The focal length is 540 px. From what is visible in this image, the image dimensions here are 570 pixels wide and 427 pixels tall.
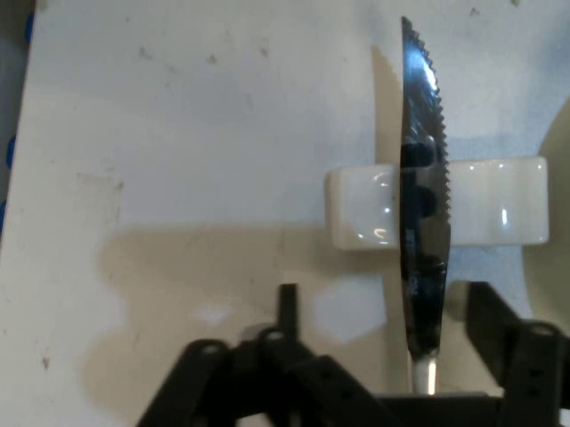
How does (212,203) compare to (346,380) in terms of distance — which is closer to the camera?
(346,380)

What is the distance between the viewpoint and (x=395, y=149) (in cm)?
20.9

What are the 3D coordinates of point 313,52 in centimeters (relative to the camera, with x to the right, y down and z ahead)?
(1.1, -6.3, 21.1)

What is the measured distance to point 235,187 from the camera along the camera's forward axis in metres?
0.213

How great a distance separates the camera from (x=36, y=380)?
218 mm

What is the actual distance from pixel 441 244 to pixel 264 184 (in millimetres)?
71

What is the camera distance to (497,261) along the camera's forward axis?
0.206 metres

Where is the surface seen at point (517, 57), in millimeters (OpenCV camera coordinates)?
(87, -59, 206)

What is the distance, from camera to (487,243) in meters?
0.192

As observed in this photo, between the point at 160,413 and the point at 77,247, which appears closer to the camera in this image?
the point at 160,413

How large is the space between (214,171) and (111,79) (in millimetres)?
55

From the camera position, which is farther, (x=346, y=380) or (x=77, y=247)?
(x=77, y=247)

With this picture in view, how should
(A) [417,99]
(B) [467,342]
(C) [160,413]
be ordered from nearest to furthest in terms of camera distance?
(C) [160,413] < (A) [417,99] < (B) [467,342]

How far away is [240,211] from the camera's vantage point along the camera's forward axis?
213 millimetres

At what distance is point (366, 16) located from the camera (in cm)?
20.9

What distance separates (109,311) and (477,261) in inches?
5.72

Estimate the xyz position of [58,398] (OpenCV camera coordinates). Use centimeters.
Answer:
(-9.1, 7.4, 21.8)

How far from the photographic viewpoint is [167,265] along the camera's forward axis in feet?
0.704

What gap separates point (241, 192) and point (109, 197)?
5.3 centimetres

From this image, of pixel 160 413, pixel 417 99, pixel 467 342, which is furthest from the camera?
pixel 467 342

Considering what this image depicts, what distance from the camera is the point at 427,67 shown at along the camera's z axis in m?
0.186

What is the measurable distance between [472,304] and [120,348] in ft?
0.442

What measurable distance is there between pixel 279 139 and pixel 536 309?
0.117 metres
